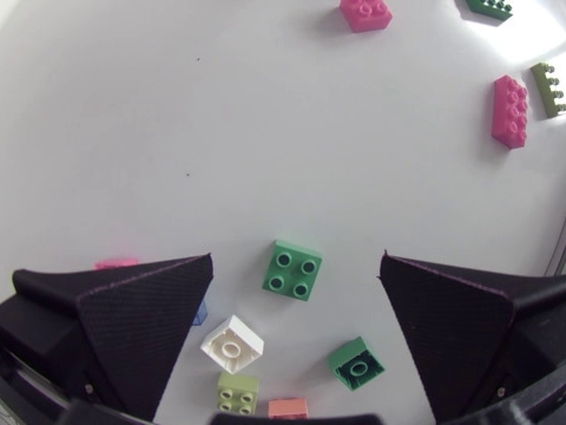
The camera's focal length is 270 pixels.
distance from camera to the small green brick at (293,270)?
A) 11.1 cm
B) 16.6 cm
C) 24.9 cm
B)
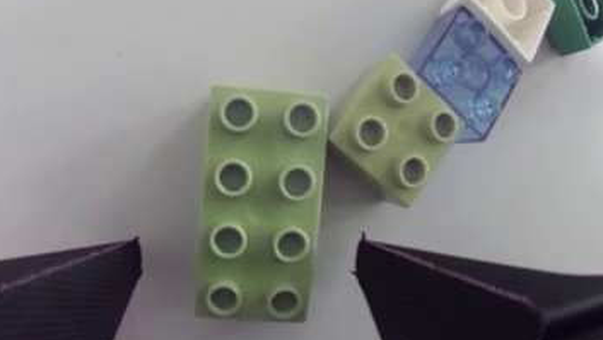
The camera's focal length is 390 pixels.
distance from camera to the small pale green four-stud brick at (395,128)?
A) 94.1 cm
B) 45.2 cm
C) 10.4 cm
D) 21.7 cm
C)
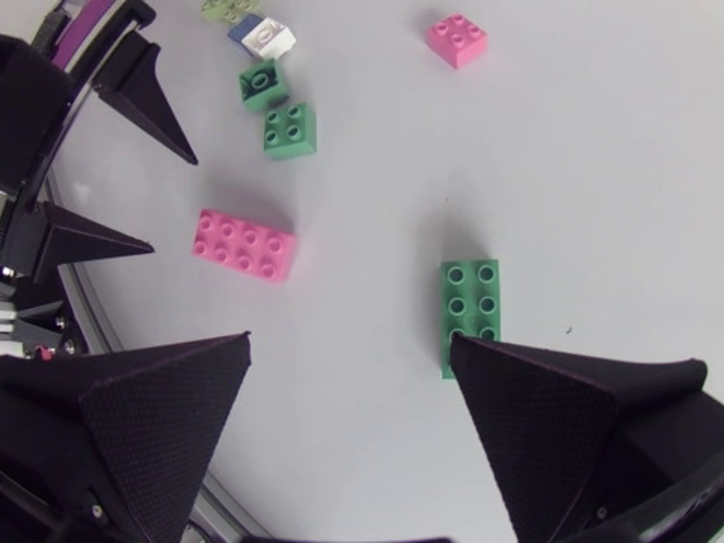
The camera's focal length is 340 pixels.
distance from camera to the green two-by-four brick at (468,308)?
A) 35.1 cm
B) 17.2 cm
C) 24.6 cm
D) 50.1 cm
B)
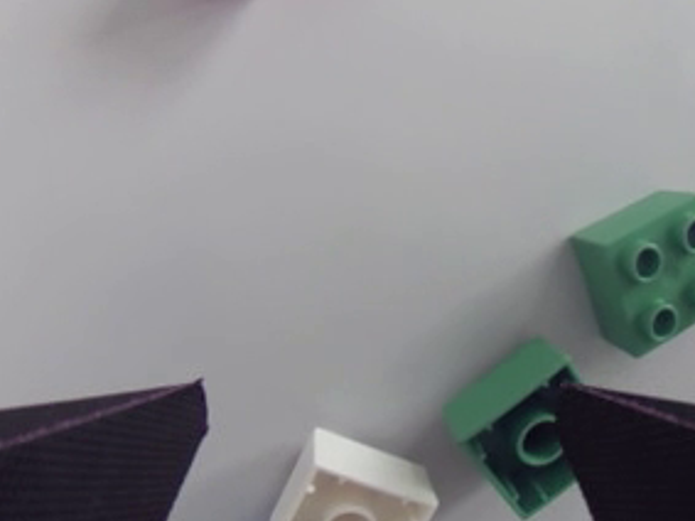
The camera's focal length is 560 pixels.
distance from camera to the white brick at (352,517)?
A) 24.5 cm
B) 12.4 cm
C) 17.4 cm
B)
